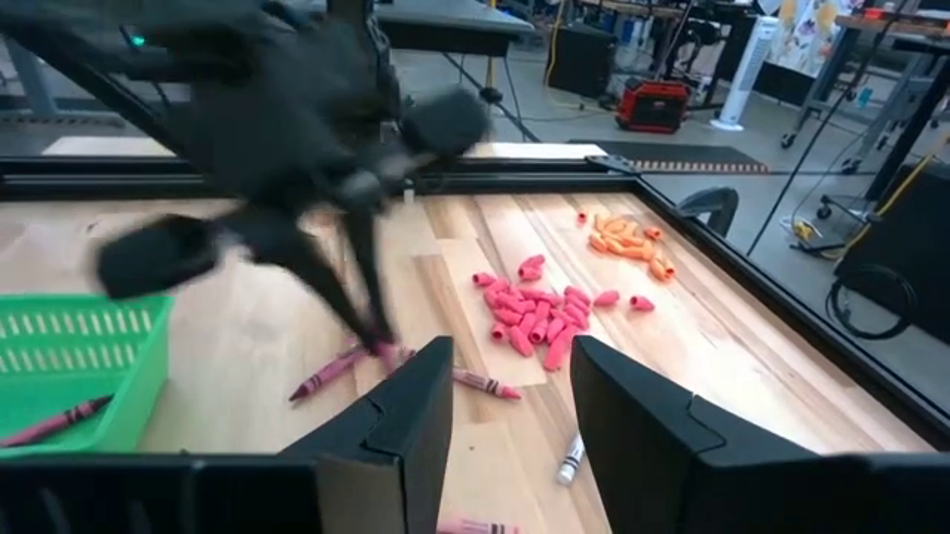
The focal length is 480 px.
The horizontal offset in the image from the tool tip to the green tray located at (x=74, y=349) is 25.7 cm to the left.
Along the gripper's pointing direction, the green tray located at (x=74, y=349) lies ahead of the fingertips by 16.1 cm.
